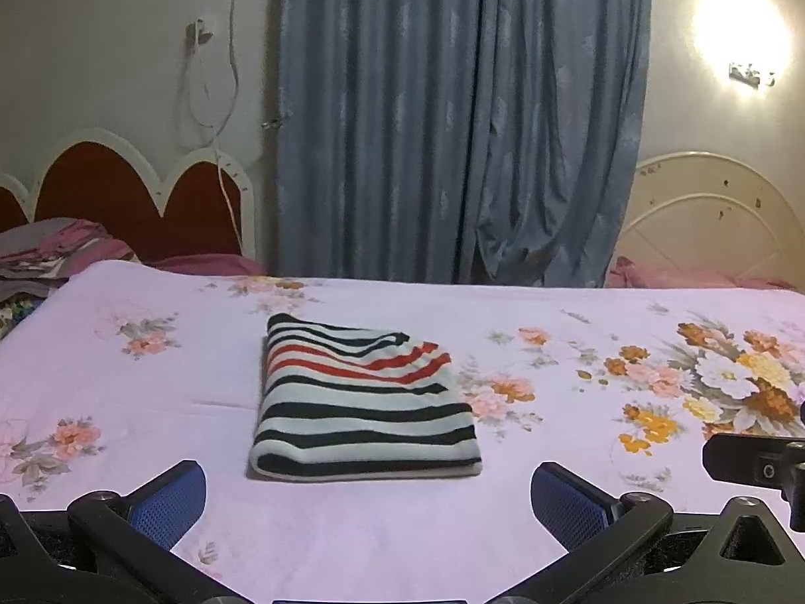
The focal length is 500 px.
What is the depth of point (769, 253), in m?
1.992
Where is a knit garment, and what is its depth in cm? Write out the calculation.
Position in the image: (353, 401)
Edge pixels: (263, 393), (473, 420)
Apparent size = sqrt((473 - 263)^2 + (420 - 393)^2) = 212 px
Actual size ≈ 21.3 cm
Distance from the camera = focal length * actual size / apparent size = 500 * 21.3 / 212 = 50.2 cm
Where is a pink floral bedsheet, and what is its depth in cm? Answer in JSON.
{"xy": [132, 374], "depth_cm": 59.0}
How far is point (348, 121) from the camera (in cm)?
174.5
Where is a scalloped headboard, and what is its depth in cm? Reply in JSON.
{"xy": [99, 180], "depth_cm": 177.1}
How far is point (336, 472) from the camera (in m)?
0.450
